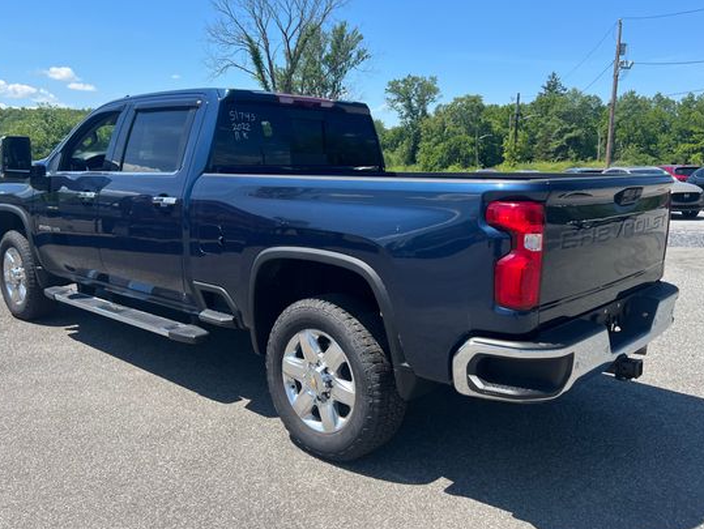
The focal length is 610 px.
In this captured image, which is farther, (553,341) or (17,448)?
(17,448)

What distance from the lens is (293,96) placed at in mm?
4632

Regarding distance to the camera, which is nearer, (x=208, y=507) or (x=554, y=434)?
(x=208, y=507)

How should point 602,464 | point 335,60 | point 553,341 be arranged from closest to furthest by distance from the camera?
point 553,341 → point 602,464 → point 335,60

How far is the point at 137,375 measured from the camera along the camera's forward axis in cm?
470

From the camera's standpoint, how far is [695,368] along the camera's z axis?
473cm

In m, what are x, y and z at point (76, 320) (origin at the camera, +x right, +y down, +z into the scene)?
(-2.78, 0.57, 6.23)

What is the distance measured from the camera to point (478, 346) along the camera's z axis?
262cm

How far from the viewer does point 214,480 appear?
3.18 meters

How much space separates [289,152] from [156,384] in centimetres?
197

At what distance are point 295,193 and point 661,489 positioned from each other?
7.87ft

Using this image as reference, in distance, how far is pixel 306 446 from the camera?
3409mm

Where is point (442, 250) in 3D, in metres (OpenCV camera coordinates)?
(0.40, -0.06, 2.70)

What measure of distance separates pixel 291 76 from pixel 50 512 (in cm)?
4169

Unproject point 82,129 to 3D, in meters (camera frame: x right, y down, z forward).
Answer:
(-2.30, -1.15, 5.23)

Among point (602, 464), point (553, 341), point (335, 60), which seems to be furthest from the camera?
point (335, 60)

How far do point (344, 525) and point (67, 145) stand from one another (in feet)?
13.5

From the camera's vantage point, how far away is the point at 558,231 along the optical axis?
2.68m

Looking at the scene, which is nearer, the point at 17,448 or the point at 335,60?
the point at 17,448

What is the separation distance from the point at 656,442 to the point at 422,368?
5.45 feet

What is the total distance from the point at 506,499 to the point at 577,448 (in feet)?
2.39

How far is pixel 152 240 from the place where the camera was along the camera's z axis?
13.9 feet

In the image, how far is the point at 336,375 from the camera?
10.7 ft
